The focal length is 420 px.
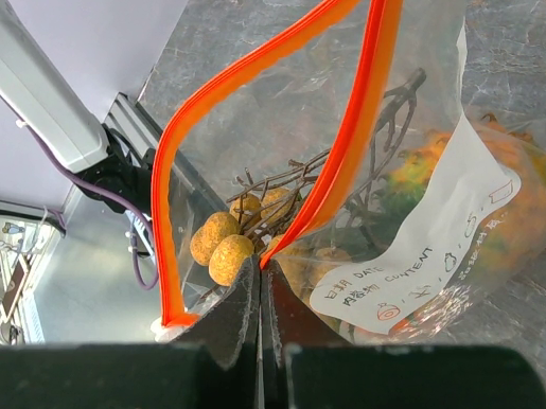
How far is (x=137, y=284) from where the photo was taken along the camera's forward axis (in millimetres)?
625

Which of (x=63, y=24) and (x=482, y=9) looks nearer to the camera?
(x=482, y=9)

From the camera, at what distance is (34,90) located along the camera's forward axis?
40.9cm

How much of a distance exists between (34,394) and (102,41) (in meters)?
0.826

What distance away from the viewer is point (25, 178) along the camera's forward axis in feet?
2.621

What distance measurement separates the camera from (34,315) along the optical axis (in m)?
0.850

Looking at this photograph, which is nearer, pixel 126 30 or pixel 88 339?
pixel 88 339

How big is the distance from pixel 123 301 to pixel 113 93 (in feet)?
1.355

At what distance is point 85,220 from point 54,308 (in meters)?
0.189

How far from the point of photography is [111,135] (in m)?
0.520

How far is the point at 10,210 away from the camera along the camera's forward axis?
2.607 feet

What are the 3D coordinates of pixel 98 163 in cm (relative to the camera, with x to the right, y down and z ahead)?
(-21.0, -4.9, 49.5)

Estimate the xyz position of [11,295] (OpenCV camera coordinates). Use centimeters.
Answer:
(-62.6, 21.7, 97.0)

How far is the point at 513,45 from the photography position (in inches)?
13.25

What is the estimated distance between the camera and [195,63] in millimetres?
647

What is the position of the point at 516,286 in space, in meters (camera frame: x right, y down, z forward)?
(0.176, 0.059, 0.298)

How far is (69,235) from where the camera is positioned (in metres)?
0.826

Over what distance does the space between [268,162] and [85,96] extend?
1.563 feet

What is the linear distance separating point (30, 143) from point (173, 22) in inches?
13.81

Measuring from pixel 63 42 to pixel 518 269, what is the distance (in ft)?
2.465

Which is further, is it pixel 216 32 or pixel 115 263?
pixel 115 263

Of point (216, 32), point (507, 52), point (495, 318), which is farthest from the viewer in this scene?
point (216, 32)

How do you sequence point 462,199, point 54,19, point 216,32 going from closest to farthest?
point 462,199, point 216,32, point 54,19
